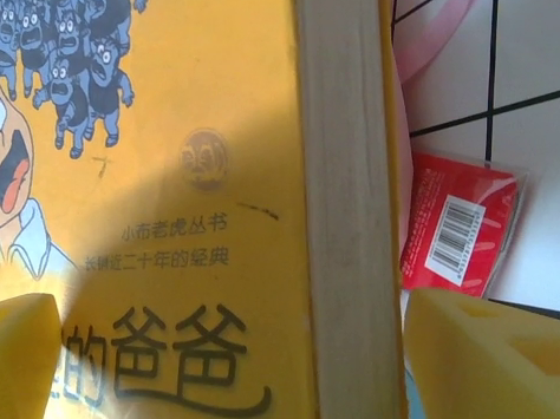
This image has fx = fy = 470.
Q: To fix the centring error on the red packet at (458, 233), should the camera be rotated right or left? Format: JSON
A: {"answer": "right"}
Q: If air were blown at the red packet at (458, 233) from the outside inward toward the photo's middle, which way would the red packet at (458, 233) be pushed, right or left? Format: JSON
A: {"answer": "left"}
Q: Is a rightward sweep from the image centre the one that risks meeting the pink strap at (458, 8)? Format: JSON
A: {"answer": "yes"}
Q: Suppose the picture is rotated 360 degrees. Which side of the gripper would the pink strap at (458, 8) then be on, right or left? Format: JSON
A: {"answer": "right"}
